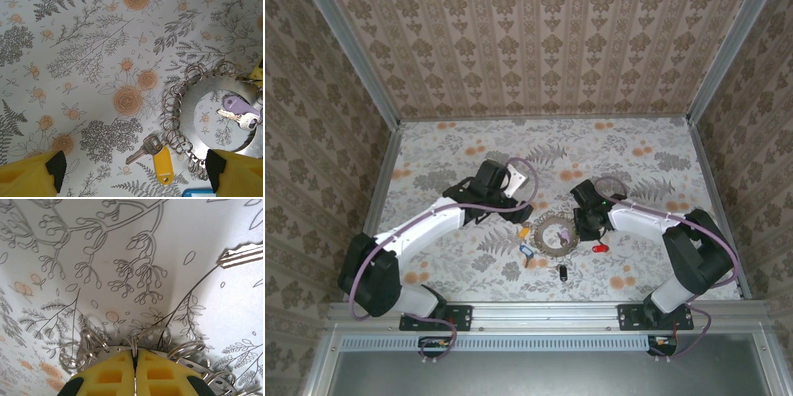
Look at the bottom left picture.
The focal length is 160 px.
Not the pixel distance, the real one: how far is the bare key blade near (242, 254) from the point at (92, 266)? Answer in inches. The distance from the bare key blade near (242, 254) to the point at (92, 266) is 2.7 in.
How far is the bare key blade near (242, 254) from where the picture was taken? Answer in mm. In this image, the depth of the bare key blade near (242, 254) is roughly 62 mm.
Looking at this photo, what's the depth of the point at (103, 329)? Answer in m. From the lens, the point at (103, 329) is about 0.114 m away.
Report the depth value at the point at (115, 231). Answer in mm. From the lens, the point at (115, 231) is about 71 mm away.
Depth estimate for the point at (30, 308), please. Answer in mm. The point at (30, 308) is at a depth of 123 mm.
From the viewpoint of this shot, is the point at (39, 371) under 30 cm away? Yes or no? Yes.
